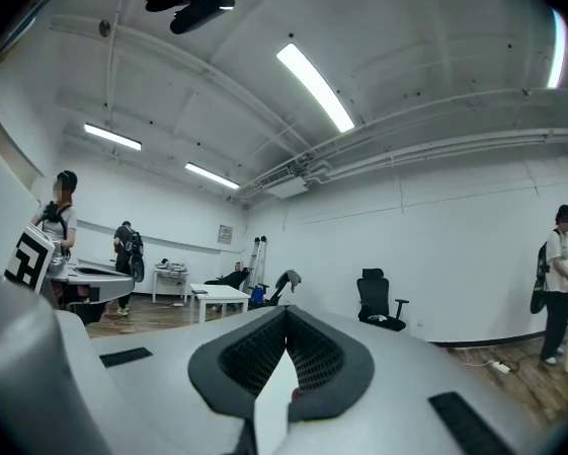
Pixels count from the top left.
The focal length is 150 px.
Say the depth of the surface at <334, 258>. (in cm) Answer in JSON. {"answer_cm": 273.3}
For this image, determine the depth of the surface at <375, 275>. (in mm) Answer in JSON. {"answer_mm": 2078}
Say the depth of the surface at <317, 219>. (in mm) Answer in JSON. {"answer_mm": 3209}
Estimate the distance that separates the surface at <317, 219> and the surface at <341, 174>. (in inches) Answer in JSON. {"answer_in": 42.4}
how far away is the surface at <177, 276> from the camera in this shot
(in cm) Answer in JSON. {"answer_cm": 304.8}
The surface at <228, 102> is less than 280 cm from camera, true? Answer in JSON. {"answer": true}
